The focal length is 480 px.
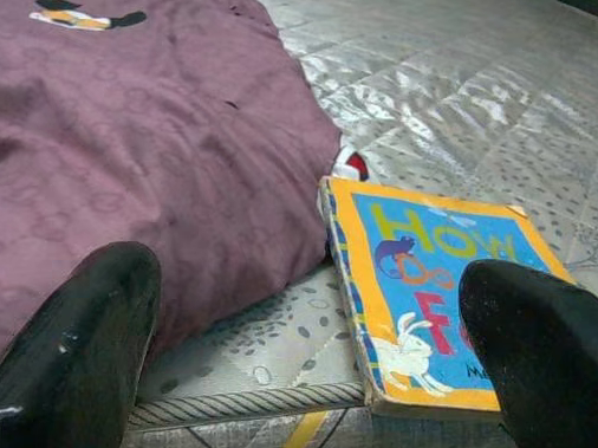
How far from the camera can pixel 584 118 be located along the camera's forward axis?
0.66m

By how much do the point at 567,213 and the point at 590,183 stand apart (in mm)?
84

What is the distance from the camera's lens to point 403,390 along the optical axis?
220 millimetres

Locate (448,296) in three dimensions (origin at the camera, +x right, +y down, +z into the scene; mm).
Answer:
(88, 43, 287)

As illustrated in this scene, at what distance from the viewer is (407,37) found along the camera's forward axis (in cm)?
87.7

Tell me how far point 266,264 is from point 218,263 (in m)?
0.04

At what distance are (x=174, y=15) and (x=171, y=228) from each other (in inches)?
21.64

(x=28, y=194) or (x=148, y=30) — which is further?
(x=148, y=30)

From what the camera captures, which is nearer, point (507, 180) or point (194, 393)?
point (194, 393)

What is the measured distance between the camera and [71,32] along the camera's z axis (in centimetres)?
53.2

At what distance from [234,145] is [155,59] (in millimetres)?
279

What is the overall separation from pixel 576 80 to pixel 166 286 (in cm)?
86.9

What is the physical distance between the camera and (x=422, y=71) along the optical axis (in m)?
0.71

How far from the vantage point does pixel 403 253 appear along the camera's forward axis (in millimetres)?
311

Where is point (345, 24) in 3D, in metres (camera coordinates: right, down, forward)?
(0.083, -0.357, 0.877)

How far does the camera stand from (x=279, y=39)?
67.5cm

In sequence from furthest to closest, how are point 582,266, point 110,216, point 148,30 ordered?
1. point 148,30
2. point 582,266
3. point 110,216

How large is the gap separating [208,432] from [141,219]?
4.02 inches

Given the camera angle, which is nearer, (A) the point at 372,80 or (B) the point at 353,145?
(B) the point at 353,145

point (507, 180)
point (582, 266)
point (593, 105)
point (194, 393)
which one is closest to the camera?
point (194, 393)

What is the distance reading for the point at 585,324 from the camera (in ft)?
0.23

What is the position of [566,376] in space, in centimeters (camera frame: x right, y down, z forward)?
(3.8, 2.2, 6.9)

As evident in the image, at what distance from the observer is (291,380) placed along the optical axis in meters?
0.24
